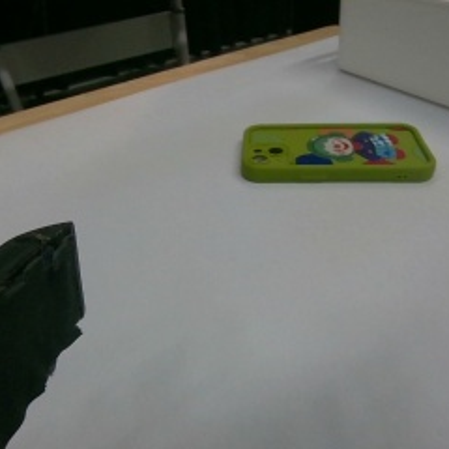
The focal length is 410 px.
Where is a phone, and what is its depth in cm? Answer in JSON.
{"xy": [302, 152], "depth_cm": 32.9}
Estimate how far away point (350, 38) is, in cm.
45.8
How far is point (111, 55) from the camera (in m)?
1.715
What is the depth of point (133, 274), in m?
0.246
